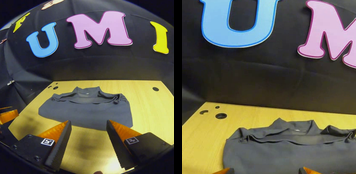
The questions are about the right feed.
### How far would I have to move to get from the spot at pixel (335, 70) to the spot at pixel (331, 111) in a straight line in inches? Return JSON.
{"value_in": 10.6}

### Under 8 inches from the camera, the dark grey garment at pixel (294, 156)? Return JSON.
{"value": false}

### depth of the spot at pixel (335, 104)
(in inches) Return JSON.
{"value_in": 26.0}

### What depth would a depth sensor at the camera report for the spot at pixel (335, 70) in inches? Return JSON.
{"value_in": 22.1}

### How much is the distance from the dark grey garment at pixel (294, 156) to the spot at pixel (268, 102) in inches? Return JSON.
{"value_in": 14.8}

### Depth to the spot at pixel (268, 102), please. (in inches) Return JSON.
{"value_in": 26.9}

